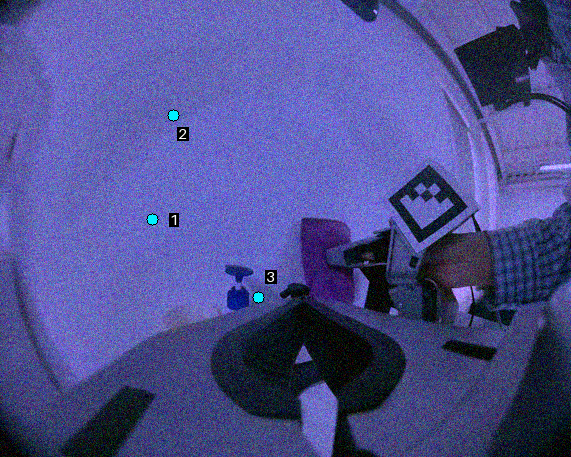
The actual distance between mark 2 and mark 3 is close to 35.1 cm.
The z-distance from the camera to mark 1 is 21.4 cm.
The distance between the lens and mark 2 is 21.0 cm.
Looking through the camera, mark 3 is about 26.7 cm away.
